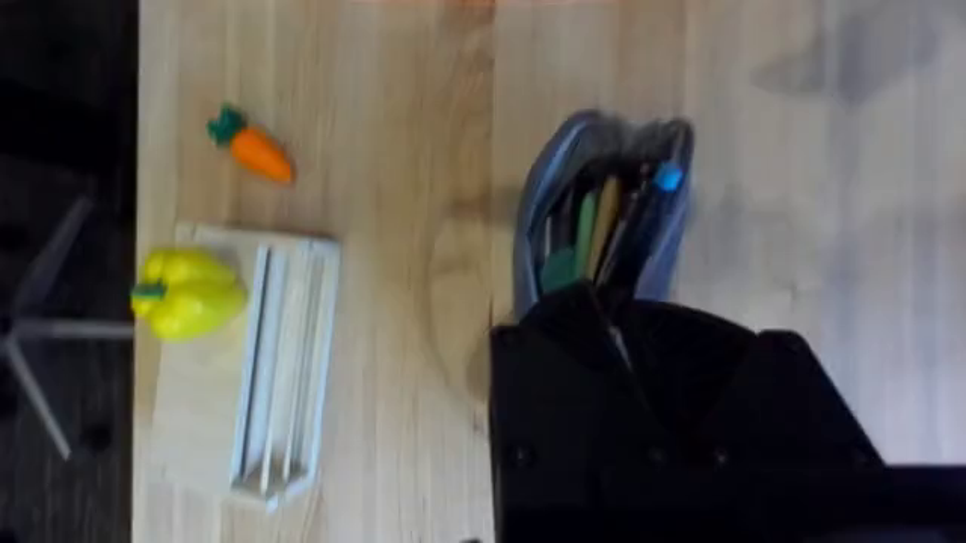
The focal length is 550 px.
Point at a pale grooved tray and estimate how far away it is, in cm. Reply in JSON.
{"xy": [236, 439], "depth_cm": 40.2}
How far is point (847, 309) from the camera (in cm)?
37.3
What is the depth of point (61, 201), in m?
1.503
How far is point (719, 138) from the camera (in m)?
0.388
